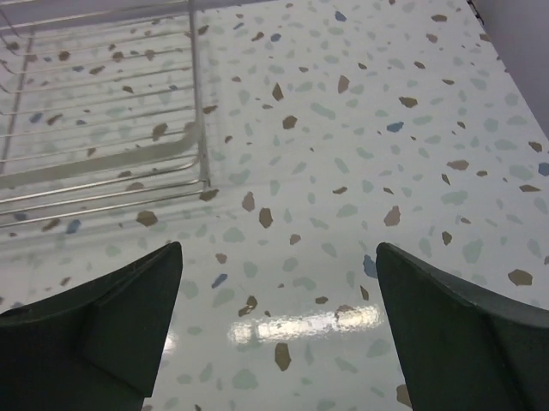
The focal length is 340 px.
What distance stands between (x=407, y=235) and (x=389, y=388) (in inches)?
4.98

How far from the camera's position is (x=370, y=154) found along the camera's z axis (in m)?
0.338

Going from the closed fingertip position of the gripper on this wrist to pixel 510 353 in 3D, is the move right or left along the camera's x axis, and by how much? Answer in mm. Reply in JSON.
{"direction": "right", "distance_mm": 42}

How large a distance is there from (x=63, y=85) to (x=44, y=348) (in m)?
0.434

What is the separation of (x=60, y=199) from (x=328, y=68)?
0.320m

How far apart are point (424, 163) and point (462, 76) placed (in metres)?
0.131

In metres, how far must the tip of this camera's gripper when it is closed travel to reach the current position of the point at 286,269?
0.147

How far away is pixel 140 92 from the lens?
0.388 metres

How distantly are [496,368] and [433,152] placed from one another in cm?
30.7

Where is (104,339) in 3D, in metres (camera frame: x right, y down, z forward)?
(-0.046, 0.034, 0.087)

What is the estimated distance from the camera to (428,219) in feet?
1.005

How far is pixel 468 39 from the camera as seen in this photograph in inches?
15.85

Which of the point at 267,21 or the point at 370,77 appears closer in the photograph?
the point at 370,77

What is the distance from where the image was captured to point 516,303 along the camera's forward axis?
0.081 m

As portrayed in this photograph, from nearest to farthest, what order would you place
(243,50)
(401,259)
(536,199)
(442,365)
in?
(442,365) → (401,259) → (536,199) → (243,50)

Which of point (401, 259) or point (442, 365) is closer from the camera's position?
point (442, 365)

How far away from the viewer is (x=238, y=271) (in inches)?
11.55

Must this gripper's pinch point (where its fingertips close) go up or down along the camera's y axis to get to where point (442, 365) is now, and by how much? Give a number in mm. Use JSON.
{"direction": "down", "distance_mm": 22}

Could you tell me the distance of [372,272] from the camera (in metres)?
0.288

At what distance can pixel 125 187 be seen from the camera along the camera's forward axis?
0.335 metres

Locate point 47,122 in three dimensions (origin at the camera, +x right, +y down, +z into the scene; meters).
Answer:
(-0.263, -0.100, 0.376)

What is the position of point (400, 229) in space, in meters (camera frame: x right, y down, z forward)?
(0.107, 0.017, 0.303)

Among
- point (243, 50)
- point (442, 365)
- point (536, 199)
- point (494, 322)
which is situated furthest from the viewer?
point (243, 50)

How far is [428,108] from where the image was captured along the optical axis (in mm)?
360

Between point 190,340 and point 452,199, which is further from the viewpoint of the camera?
point 452,199

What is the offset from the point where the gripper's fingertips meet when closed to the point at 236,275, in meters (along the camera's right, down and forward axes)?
(-0.037, 0.038, 0.142)

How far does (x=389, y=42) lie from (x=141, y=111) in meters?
0.305
